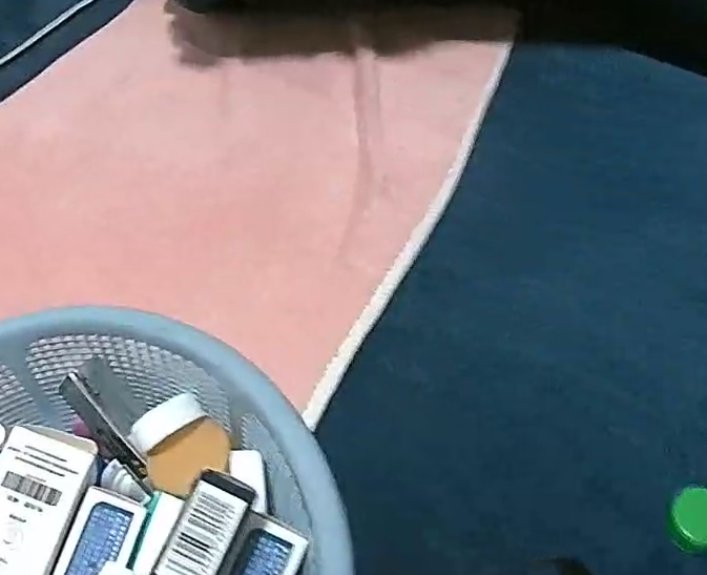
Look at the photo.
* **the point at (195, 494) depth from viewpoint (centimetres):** 16
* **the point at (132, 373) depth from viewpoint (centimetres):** 25
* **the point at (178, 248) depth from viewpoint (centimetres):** 39
